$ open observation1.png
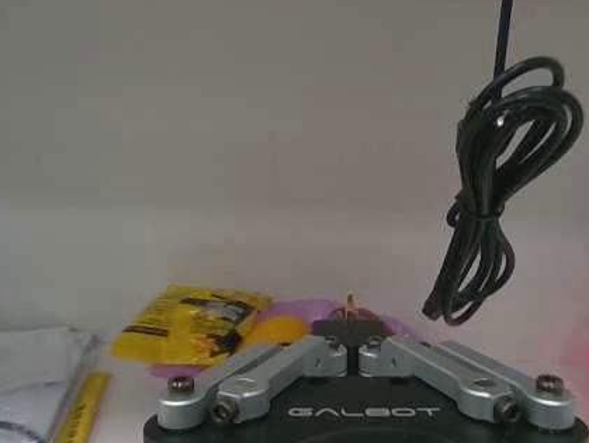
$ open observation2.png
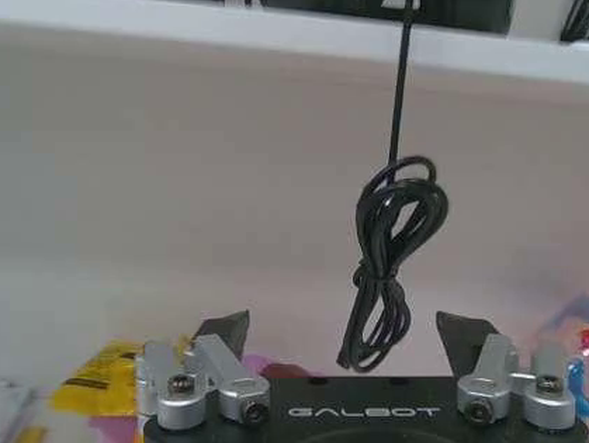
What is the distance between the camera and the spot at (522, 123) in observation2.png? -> The depth is 50.8 centimeters.
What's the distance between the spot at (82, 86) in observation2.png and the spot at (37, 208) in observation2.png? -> The distance is about 11.9 centimeters.
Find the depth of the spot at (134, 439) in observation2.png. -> About 41.4 centimeters.
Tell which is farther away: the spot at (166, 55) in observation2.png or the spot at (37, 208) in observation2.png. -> The spot at (37, 208) in observation2.png.
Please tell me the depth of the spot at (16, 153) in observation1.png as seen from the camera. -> Roughly 48.0 centimeters.
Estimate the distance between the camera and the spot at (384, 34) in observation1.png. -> Maybe 43.3 centimeters.
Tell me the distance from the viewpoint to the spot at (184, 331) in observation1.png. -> Roughly 41.9 centimeters from the viewpoint.
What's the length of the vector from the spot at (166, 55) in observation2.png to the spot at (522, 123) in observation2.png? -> That's roughly 33.3 centimeters.
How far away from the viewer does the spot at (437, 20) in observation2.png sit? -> That's 29.0 centimeters.
